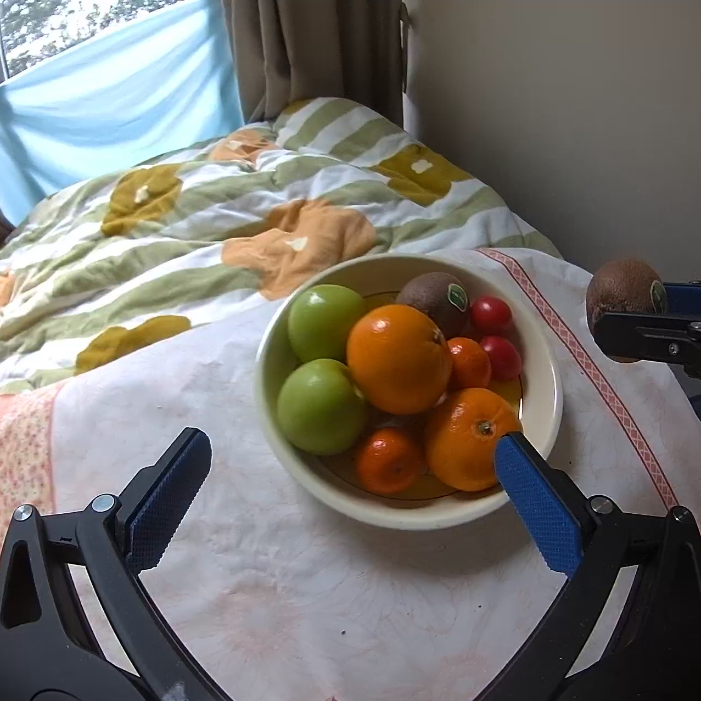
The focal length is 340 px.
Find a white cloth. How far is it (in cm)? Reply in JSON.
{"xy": [301, 577], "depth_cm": 15.8}
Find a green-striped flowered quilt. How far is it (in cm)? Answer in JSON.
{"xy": [164, 236], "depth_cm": 61.7}
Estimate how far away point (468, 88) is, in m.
0.781
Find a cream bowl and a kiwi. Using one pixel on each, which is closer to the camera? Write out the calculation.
Cream bowl: at (400, 514), depth ≈ 15.6 cm
Kiwi: at (436, 299), depth ≈ 21.5 cm
Comparison: 15.6 < 21.5
Closer to the camera: cream bowl
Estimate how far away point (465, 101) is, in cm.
82.3
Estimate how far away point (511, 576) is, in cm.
15.1
